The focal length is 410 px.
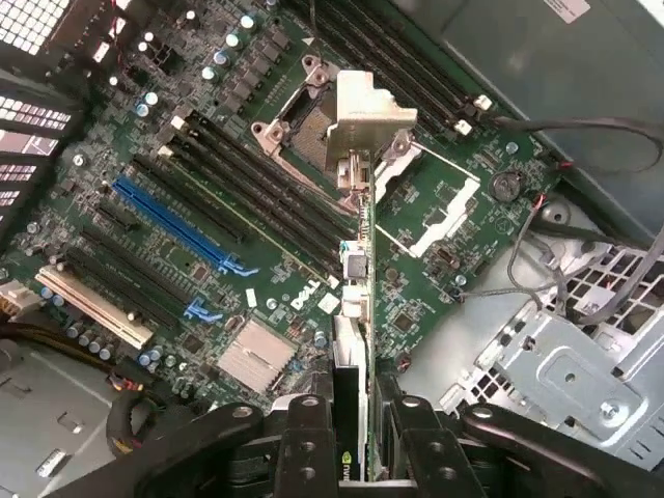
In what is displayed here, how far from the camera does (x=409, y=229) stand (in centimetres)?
29.6

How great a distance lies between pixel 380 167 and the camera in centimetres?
28.0

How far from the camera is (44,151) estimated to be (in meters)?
0.260

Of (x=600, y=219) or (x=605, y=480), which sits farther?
(x=600, y=219)

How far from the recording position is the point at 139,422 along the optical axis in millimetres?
259

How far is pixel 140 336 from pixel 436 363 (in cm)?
22.6

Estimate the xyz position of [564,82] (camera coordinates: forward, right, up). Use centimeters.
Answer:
(21.9, 12.7, 9.3)

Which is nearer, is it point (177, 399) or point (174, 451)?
point (174, 451)

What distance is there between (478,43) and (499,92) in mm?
44

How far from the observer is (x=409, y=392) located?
0.333 meters

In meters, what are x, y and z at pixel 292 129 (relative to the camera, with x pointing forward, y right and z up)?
(0.276, -0.026, 0.085)

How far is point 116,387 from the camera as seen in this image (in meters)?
0.276

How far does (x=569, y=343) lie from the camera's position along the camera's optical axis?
9.08 inches

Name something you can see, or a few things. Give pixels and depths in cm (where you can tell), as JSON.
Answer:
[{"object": "motherboard", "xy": [209, 208], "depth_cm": 28.3}, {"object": "gpu", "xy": [353, 343], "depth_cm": 14.7}, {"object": "dull silver metal bracket", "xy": [363, 109]}]

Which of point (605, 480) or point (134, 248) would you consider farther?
point (134, 248)

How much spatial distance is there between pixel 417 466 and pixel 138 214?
265mm

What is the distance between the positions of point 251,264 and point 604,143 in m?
0.237

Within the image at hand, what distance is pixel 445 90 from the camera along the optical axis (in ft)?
0.908
